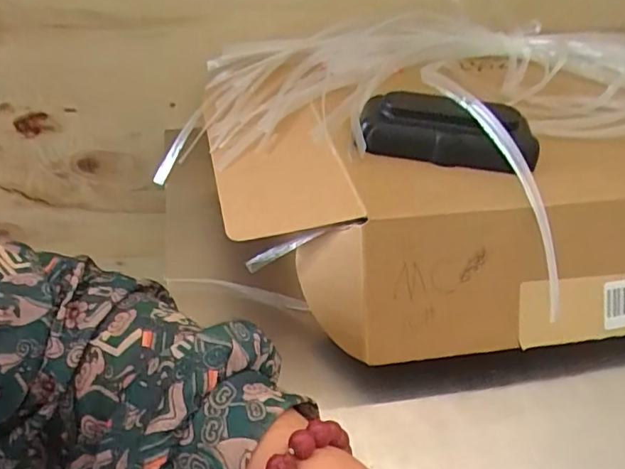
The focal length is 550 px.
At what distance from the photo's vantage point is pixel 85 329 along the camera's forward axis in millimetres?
255

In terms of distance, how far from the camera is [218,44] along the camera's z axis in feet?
1.671

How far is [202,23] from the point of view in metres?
0.491

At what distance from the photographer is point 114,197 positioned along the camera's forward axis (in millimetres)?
560

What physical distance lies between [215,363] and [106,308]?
0.235ft

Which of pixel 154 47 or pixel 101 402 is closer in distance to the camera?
pixel 101 402

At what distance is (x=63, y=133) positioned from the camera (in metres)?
0.488

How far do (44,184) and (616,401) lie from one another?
50.4 cm

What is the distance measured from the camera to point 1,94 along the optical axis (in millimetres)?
444

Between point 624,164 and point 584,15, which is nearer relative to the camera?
point 624,164

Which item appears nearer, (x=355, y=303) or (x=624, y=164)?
(x=355, y=303)

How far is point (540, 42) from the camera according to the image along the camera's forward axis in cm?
47.0

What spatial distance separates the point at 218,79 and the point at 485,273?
0.878ft

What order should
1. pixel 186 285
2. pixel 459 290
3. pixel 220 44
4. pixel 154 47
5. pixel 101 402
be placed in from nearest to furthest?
pixel 101 402, pixel 459 290, pixel 186 285, pixel 154 47, pixel 220 44

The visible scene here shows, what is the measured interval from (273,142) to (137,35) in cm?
15.2

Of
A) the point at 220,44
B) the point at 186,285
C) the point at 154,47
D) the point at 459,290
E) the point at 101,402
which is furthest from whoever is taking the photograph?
the point at 220,44

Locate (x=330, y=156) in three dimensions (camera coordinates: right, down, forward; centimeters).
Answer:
(1.1, -4.7, 33.7)

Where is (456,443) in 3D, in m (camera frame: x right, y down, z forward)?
(0.078, 0.115, 0.312)

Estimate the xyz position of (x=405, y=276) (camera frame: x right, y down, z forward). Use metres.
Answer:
(0.050, 0.023, 0.308)

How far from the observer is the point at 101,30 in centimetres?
42.6

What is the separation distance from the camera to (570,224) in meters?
0.331

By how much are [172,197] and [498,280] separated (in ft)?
1.133

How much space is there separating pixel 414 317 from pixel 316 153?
115 millimetres
